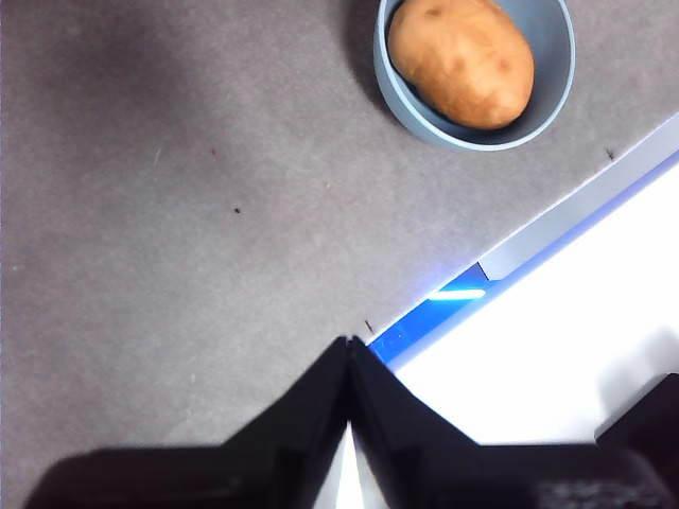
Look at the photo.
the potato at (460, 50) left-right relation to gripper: right
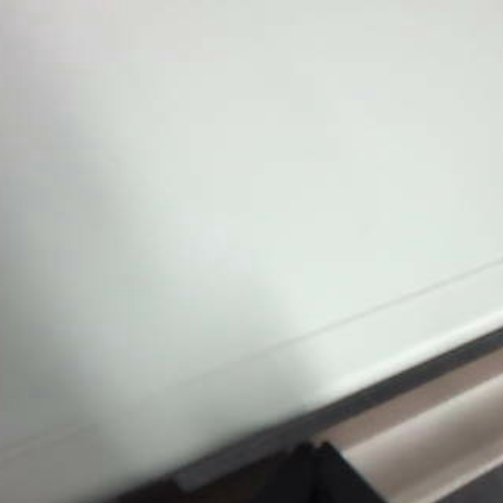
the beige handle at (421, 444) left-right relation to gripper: right
